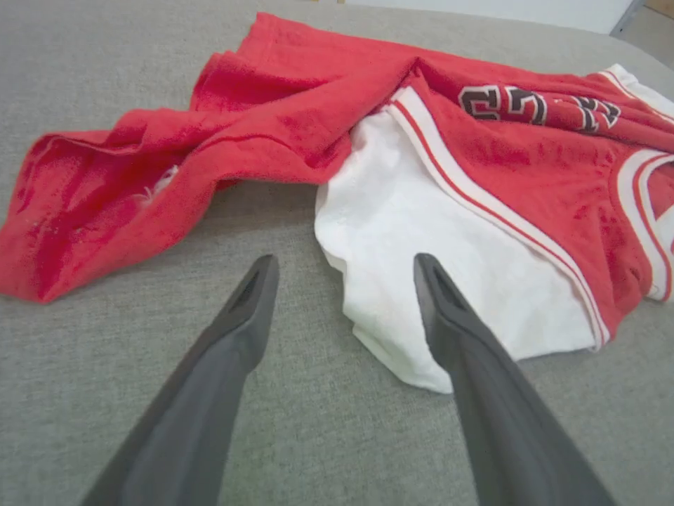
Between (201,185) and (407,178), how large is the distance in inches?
3.96

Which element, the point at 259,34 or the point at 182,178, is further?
the point at 259,34

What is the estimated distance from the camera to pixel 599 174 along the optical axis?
0.211 m

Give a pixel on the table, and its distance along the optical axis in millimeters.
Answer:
(24, 393), 108 millimeters

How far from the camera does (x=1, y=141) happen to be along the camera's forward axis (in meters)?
0.151

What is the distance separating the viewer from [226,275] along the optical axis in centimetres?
13.9

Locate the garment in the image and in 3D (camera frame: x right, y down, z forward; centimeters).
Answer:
(502, 161), at (9.5, -5.2, 19.4)

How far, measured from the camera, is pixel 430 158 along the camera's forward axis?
173 millimetres

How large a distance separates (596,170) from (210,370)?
249 millimetres

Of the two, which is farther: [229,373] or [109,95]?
[109,95]

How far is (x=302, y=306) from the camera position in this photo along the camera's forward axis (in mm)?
140

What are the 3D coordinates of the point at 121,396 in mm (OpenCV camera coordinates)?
(-72, 48, 113)

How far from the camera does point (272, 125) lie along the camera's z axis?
0.131 m

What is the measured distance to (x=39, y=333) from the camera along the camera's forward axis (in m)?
0.116

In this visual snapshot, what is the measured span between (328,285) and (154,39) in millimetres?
211

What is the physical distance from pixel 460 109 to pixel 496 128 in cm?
2.7

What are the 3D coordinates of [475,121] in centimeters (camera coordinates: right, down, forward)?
(7.7, -7.3, 18.6)

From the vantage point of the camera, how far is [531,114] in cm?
20.1

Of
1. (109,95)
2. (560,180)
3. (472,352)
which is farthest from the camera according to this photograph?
(560,180)
